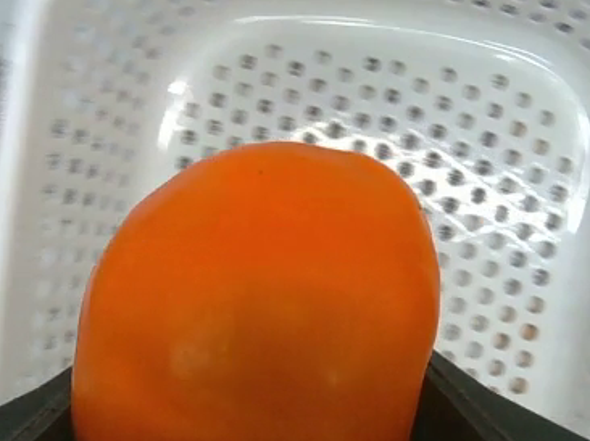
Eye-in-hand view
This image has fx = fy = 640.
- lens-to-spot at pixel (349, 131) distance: 277 millimeters
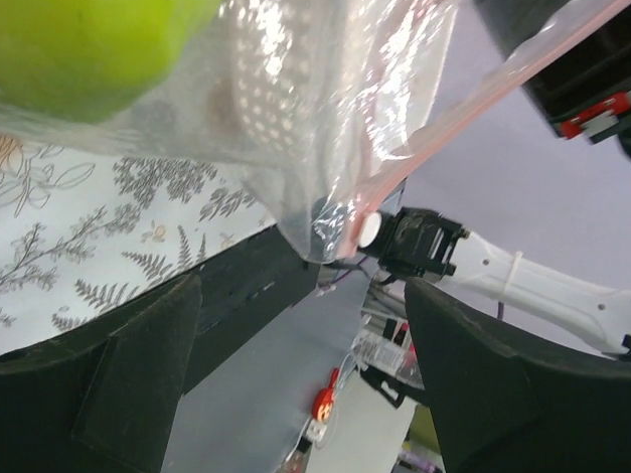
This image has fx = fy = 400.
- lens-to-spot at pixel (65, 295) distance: 196 millimeters
